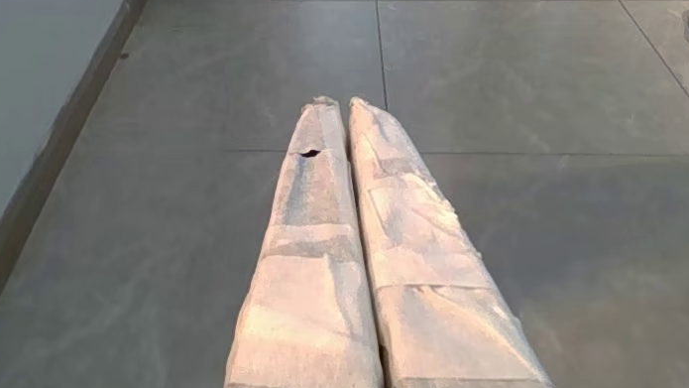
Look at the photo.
### How far away from the viewer does the spot at (x=372, y=33) sit in feet? Tell me briefly.
The spot at (x=372, y=33) is at a depth of 5.0 ft.

### Is the spot at (x=84, y=13) nearer the camera than the spot at (x=582, y=359), or is it the reverse? Use a full sentence.
Comparing the spot at (x=84, y=13) with the spot at (x=582, y=359), the nearer to the camera is the spot at (x=582, y=359).

### How much extra depth does the spot at (x=371, y=0) have over the spot at (x=589, y=82) in feet? Use a full sentence.
The spot at (x=371, y=0) is farther from the camera than the spot at (x=589, y=82) by 0.9 ft.

### Depth estimate for the spot at (x=504, y=116), please. Report lengths in feet. Use a full sentence.
The distance between the camera and the spot at (x=504, y=116) comes out to 4.2 ft.

